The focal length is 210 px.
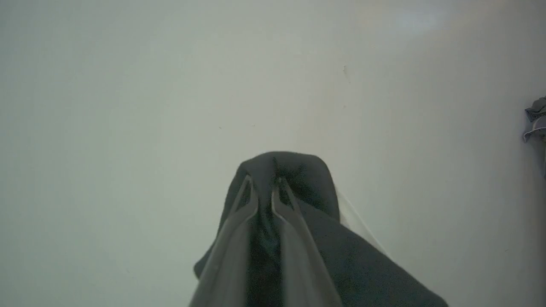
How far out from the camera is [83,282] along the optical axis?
1.289ft

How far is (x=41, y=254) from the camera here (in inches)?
14.96

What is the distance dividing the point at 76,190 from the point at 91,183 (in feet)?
0.097

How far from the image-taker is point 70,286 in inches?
15.29

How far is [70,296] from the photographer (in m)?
0.387

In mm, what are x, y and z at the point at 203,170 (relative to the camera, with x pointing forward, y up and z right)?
(430, -44, -136)

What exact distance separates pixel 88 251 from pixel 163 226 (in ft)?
0.487

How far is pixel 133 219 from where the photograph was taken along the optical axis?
0.416m

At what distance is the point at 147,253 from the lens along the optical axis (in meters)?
0.418

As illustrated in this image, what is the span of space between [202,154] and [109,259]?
275 mm

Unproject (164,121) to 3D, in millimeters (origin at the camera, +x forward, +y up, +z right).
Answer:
(416, 54, -211)

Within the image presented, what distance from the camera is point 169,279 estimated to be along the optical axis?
1.389 ft

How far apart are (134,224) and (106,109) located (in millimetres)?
230

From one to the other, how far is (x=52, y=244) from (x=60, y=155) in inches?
6.80

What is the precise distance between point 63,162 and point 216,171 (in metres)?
0.295

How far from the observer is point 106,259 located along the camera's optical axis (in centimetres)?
40.2

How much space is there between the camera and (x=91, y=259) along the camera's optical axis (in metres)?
0.397

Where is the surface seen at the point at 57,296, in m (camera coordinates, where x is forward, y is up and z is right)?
(0.381, -0.289, -0.416)
